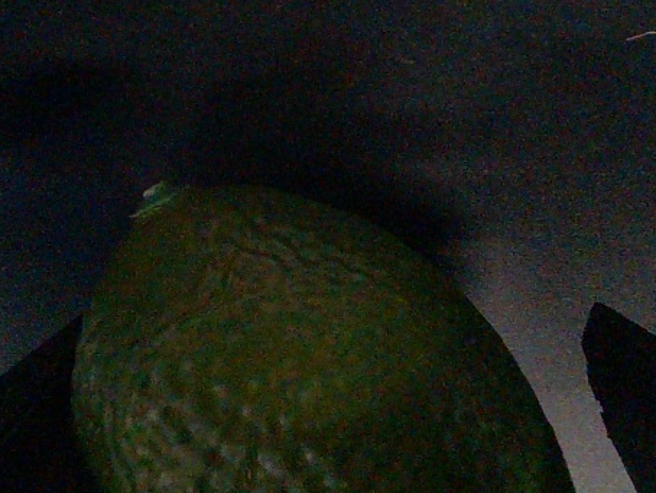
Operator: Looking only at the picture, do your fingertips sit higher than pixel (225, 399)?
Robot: yes
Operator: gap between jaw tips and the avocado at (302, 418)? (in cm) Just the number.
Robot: 3.8
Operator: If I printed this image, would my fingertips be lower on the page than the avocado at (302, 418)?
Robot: no
